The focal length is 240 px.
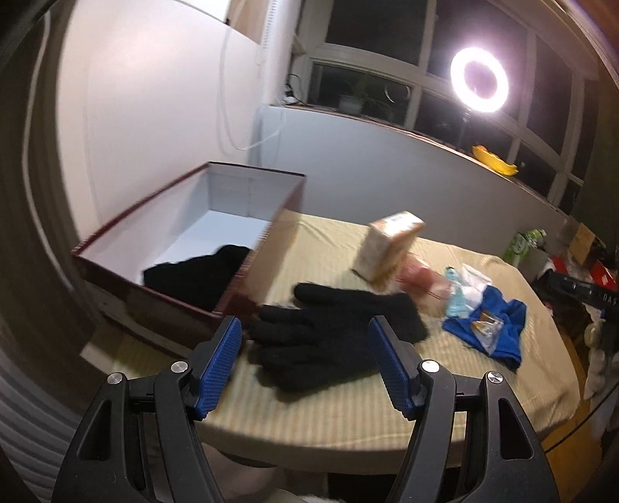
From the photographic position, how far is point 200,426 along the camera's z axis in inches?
6.26

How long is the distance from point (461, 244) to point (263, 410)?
952 mm

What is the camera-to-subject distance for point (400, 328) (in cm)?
23.8

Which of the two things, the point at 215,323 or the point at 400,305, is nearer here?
the point at 215,323

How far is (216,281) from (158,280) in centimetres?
7.9

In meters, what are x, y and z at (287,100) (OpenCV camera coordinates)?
(-0.074, -0.635, 0.823)

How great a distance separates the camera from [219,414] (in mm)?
165

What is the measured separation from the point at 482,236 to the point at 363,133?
643 millimetres

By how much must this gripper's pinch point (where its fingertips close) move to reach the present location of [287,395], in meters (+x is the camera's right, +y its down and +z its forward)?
(-0.016, 0.092, 0.062)

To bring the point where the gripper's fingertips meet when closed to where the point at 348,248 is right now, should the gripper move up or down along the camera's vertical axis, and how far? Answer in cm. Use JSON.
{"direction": "up", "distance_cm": 4.8}

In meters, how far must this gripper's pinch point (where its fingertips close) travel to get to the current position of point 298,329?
0.11

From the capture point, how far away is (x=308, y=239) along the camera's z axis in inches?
16.05

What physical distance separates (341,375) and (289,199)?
20.8cm

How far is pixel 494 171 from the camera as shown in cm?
64.9

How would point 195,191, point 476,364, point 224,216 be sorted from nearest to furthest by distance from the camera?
point 476,364
point 195,191
point 224,216

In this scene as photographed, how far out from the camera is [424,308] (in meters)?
0.30

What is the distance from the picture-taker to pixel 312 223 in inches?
17.92

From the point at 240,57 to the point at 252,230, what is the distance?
1.365 ft

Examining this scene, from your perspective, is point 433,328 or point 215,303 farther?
point 433,328

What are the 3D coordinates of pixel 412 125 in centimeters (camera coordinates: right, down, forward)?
(66.1, -81.2, 120.6)

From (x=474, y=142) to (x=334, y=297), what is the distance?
1.65 metres

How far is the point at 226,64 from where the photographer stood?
1.158ft

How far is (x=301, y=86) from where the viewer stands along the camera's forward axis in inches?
45.01

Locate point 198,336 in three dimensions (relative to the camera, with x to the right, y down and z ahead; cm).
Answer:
(-7.9, 5.9, 15.7)

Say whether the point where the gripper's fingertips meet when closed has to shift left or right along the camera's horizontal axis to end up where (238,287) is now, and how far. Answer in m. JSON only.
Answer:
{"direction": "left", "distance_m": 0.047}

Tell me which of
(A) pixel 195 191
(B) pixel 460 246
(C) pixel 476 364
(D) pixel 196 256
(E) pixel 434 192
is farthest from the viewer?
(B) pixel 460 246

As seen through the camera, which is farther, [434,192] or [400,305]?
[434,192]
